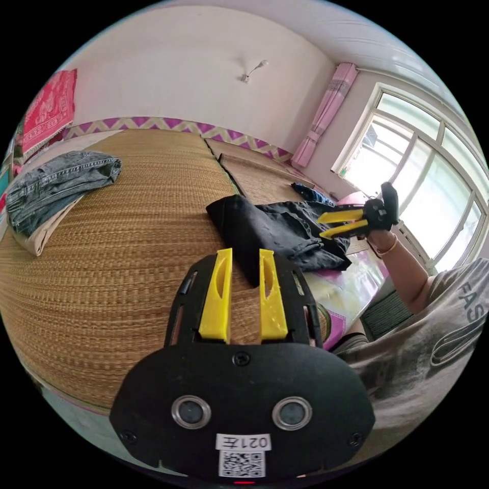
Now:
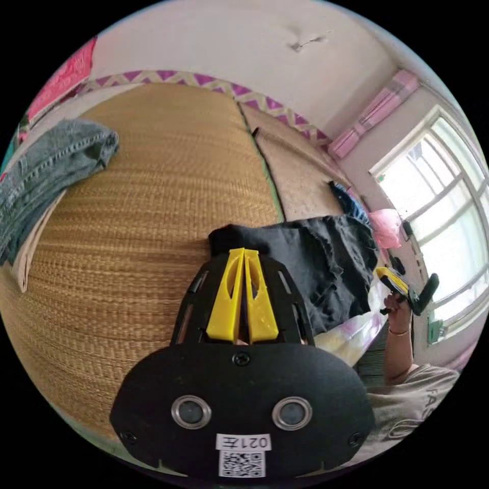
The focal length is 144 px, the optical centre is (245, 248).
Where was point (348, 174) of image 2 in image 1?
[314, 179]
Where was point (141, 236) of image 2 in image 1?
[144, 213]
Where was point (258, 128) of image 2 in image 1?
[222, 154]
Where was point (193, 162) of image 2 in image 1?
[175, 178]
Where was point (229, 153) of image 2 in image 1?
[201, 172]
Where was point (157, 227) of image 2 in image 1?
[155, 209]
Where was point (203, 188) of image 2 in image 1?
[184, 190]
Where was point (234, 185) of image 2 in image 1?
[206, 187]
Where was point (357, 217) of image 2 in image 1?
[321, 202]
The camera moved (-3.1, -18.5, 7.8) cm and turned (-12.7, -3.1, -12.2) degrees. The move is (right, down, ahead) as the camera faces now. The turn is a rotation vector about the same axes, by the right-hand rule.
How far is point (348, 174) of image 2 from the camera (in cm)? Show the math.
In image 1: (314, 179)
Lens distortion: too large to triangulate
Depth by eye ≈ 160.4 cm
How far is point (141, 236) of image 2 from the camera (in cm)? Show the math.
In image 1: (144, 213)
Lens distortion: too large to triangulate
Depth by eye ≈ 20.9 cm
